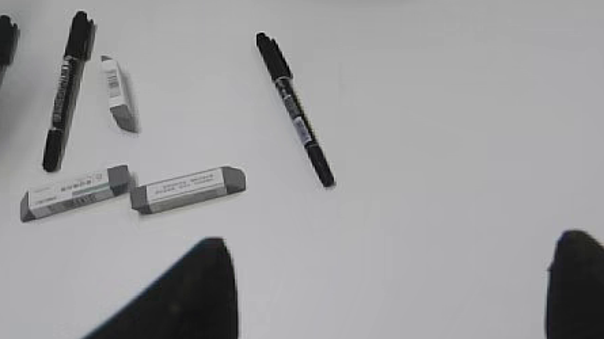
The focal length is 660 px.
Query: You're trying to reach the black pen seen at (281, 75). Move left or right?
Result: It's left for the black pen seen at (281, 75).
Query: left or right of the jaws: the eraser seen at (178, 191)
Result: For the eraser seen at (178, 191), it's left.
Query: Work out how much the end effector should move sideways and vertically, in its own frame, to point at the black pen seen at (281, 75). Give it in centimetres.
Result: It's 7.1 centimetres to the left and 7.0 centimetres down in the gripper's frame.
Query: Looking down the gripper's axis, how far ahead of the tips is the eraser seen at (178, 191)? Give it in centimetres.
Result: Roughly 24.8 centimetres ahead of the tips.
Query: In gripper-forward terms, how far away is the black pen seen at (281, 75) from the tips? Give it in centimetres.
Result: That'd be 33.1 centimetres.
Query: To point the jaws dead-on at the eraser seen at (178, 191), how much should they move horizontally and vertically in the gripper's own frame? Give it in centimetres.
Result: The sideways and vertical offset from the gripper's axis to the eraser seen at (178, 191) is 12.3 centimetres to the left and 11.4 centimetres down.
